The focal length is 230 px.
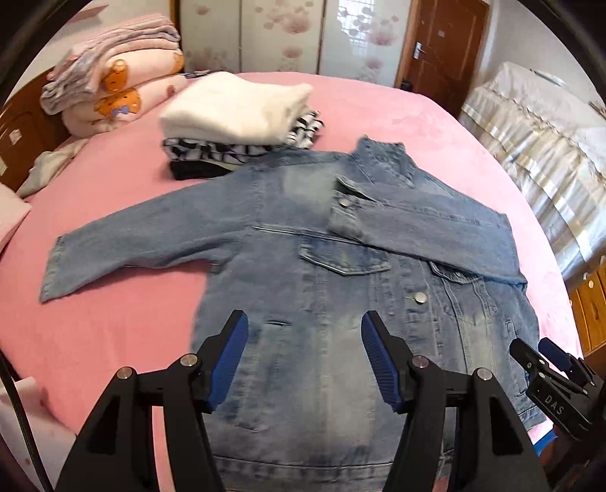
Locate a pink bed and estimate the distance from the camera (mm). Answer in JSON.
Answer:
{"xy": [114, 333], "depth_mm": 223}

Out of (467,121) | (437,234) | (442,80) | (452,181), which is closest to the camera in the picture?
(437,234)

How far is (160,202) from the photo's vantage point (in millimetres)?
369

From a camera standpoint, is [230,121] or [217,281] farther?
[230,121]

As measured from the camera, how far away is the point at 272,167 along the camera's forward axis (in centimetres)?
40.7

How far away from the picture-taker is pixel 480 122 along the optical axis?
1.113 meters

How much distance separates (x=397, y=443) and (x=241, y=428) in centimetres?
16.6

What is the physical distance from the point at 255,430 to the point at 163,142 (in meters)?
0.520

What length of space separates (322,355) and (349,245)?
159 millimetres

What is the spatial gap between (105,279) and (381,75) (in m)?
2.309

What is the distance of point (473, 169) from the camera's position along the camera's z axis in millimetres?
529

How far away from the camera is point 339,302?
274 millimetres

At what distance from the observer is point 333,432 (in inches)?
7.33

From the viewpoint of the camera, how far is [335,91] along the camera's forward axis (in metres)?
0.873

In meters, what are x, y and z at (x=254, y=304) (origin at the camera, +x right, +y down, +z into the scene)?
(-0.055, 0.055, 0.265)

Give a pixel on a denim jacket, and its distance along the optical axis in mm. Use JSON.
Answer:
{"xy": [341, 303], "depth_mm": 273}

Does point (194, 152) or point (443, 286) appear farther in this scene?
point (194, 152)

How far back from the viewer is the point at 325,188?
39.4 cm

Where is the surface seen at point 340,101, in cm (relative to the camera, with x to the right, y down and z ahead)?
(15.4, -62.2, 77.2)
